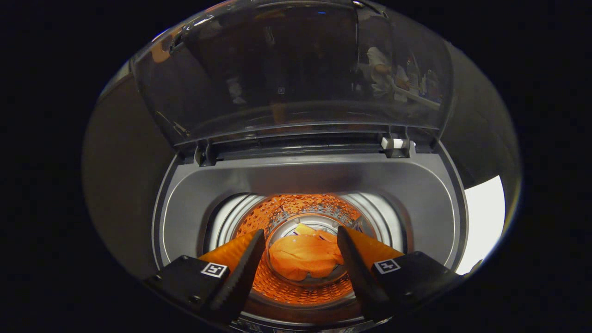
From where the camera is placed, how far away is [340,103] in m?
0.17

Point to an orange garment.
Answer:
(303,259)

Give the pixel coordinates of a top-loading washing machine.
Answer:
[416, 194]

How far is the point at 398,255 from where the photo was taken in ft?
0.25

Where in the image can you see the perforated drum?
[300,205]
